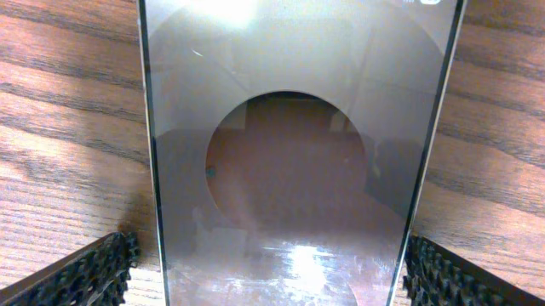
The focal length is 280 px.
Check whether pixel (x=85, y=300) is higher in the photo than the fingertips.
No.
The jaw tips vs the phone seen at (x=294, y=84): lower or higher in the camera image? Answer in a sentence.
In the camera image, the jaw tips appear lower than the phone seen at (x=294, y=84).
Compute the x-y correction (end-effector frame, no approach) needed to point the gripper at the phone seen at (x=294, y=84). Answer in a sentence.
Move the gripper 0.6 centimetres to the right and 5.7 centimetres up.
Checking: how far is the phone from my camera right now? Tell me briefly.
About 7.2 centimetres.
